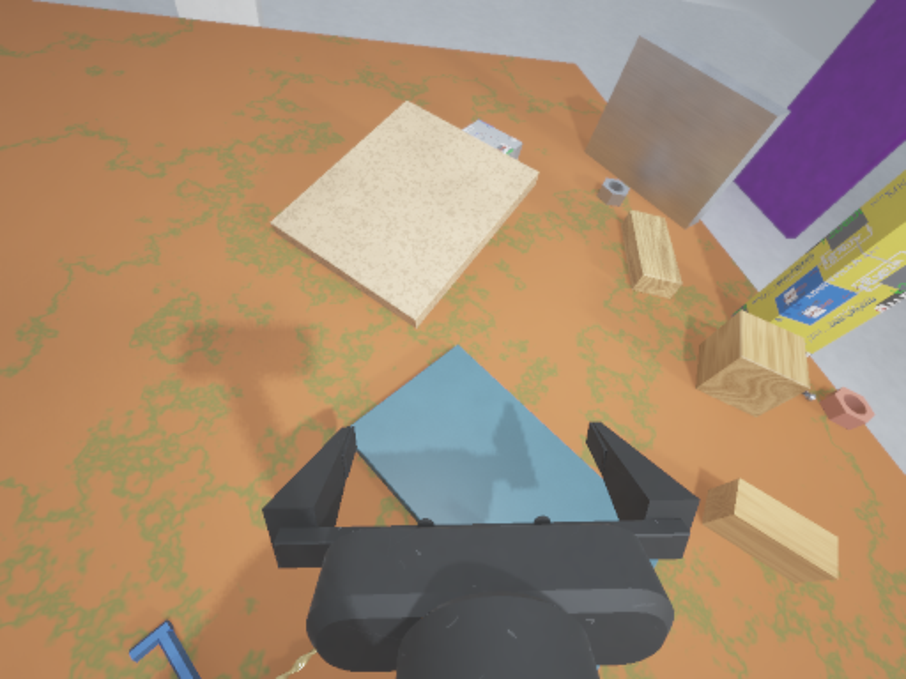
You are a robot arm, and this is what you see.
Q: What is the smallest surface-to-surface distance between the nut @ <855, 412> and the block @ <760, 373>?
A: ~51 mm
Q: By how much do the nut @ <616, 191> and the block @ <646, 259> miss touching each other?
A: ~31 mm
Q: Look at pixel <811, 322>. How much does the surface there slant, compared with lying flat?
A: ~90 deg
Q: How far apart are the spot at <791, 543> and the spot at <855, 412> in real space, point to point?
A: ~148 mm
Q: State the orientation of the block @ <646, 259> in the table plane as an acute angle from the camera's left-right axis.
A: ~82 deg
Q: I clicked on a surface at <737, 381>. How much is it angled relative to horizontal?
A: ~90 deg
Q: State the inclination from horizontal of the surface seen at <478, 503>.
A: ~0 deg
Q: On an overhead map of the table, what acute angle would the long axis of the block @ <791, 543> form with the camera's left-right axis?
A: ~32 deg
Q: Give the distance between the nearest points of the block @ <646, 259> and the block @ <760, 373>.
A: ~47 mm
